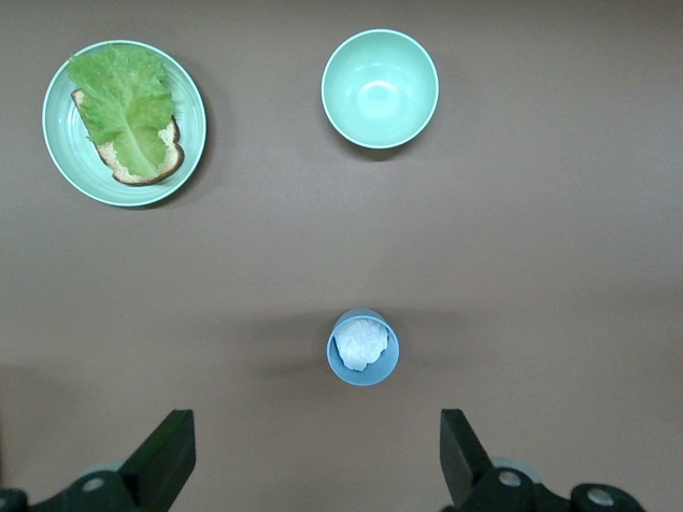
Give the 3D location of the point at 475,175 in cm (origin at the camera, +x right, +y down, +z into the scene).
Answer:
(17.4, -10.4, 53.9)

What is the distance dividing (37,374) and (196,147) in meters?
0.377

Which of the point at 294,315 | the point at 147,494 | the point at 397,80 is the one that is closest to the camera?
the point at 147,494

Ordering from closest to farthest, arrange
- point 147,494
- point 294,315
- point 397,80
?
point 147,494 < point 397,80 < point 294,315

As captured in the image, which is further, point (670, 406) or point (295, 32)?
point (670, 406)

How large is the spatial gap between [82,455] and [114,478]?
0.593 meters

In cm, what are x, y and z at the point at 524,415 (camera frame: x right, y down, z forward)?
(25.1, 21.9, 56.3)

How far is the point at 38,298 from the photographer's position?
0.554m

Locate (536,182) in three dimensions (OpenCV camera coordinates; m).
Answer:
(0.254, -0.096, 0.539)

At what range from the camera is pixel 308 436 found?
0.567 m

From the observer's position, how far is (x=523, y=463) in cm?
56.8

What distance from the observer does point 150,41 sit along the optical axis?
0.529m

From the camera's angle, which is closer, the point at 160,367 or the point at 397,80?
the point at 397,80

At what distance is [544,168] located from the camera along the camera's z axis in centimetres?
53.8

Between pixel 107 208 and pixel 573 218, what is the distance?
0.612 metres

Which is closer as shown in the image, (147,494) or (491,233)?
(147,494)

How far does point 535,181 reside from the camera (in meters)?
0.539

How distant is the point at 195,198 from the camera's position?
54.3cm

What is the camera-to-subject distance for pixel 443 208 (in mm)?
542

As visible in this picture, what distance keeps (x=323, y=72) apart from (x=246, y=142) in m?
0.132

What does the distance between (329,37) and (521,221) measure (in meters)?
0.341

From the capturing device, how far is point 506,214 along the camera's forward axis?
0.542 metres

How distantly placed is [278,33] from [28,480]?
689 mm
